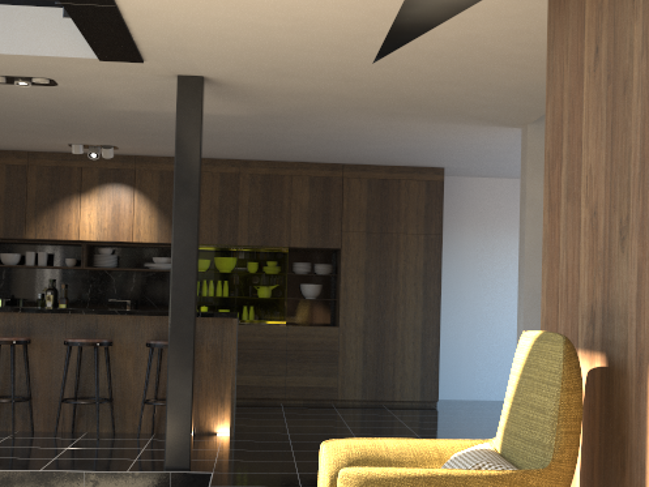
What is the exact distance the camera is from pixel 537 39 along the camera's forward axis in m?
6.56

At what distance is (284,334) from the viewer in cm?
1287

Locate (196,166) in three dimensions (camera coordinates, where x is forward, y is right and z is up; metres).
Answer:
(8.01, -0.87, 0.53)

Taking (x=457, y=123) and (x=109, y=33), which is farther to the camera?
(x=457, y=123)

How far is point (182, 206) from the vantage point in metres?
7.99

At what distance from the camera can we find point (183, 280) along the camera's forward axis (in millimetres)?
7970

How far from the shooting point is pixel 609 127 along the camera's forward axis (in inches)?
159

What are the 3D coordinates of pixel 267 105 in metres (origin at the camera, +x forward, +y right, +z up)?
(9.17, -0.45, 1.09)

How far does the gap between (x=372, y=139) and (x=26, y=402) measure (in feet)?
12.8

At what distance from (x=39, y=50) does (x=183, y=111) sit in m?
1.03

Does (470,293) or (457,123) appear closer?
(457,123)

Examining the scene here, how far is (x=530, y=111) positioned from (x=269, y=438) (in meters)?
3.45

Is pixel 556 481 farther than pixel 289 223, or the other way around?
pixel 289 223

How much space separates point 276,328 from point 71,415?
3.45 m

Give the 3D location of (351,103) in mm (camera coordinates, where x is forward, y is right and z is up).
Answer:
(8964, 215, 1080)

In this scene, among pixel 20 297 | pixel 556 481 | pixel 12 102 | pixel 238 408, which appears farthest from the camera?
pixel 20 297

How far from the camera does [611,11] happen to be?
405 cm

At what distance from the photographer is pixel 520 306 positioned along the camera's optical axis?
32.0 ft

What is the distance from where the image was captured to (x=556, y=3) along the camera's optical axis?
15.8ft

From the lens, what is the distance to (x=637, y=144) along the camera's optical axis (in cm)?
371

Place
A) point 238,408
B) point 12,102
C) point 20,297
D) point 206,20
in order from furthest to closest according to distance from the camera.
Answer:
1. point 20,297
2. point 238,408
3. point 12,102
4. point 206,20

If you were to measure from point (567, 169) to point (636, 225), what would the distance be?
0.91m

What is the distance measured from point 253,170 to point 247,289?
54.4 inches
